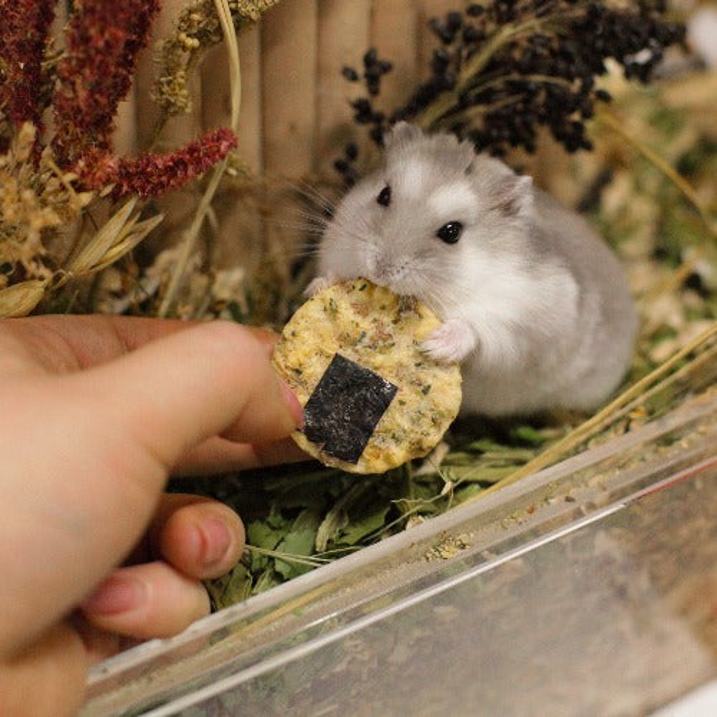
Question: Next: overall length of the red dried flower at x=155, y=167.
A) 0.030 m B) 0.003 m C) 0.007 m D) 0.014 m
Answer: A

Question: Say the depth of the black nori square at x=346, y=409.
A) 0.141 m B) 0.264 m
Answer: B

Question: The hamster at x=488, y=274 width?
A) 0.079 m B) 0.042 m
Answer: B

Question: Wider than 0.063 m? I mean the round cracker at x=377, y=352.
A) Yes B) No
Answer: B

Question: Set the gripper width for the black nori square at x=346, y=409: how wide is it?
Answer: 0.014 m

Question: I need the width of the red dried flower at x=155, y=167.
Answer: 0.008 m

